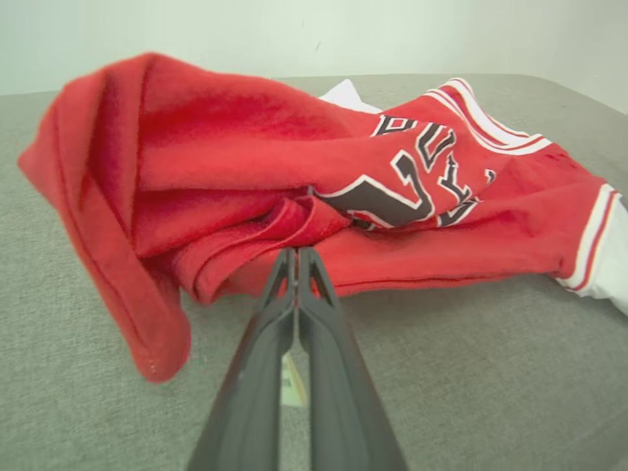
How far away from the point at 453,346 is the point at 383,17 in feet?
1.982

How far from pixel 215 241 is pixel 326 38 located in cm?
55.8

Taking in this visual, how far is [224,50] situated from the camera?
492mm

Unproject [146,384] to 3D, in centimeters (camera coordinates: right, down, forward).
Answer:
(-7.1, 6.3, 13.1)

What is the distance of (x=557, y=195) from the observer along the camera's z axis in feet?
0.733

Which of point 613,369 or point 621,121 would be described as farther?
point 621,121

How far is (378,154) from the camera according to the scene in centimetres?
15.0

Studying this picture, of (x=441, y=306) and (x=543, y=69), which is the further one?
(x=543, y=69)

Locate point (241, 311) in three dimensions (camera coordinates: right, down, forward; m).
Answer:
(-0.037, 0.037, 0.158)

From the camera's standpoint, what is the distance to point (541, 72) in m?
0.824

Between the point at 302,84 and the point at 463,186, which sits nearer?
the point at 463,186

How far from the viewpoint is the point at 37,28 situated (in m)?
0.374

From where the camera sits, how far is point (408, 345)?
164 mm

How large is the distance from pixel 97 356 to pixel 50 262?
0.202 feet

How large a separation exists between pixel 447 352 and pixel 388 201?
8.3cm

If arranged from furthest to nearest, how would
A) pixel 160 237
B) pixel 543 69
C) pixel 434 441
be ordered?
pixel 543 69 > pixel 434 441 > pixel 160 237

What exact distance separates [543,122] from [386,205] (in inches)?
14.17

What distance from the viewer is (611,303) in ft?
0.685

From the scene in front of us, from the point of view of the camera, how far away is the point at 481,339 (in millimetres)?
174

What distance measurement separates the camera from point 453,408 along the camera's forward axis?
0.496ft

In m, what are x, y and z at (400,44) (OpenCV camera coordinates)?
(0.167, -0.370, 0.616)

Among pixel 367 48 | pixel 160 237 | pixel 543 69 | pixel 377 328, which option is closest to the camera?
pixel 160 237

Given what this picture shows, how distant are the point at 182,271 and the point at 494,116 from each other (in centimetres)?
39.4
